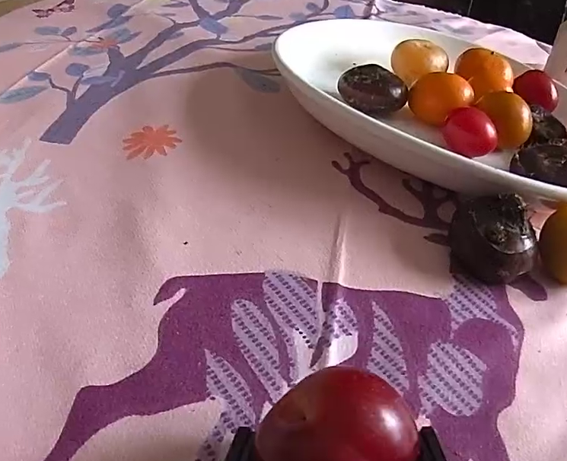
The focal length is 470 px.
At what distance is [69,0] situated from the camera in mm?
510

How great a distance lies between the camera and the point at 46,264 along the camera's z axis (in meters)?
0.175

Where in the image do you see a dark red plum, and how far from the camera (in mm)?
(337,449), 91 mm

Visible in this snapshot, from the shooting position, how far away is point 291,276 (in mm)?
180

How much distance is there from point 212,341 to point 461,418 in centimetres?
8.8

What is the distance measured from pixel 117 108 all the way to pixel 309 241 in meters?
0.164

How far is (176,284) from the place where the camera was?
172 millimetres

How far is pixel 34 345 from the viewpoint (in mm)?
145

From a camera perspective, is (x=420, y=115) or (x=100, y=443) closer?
(x=100, y=443)

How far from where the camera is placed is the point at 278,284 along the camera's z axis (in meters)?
0.176

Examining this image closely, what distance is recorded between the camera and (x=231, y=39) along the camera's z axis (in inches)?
15.58

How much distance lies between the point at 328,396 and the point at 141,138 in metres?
0.196

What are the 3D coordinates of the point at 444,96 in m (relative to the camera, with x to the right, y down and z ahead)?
(0.092, -0.083, 0.259)

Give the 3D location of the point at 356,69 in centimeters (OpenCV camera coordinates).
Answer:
(4.2, -10.1, 27.6)

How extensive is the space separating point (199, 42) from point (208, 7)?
13.2 centimetres

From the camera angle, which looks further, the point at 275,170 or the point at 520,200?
the point at 275,170

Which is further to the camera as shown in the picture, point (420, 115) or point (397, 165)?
point (420, 115)

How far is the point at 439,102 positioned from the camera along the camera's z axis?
261 millimetres
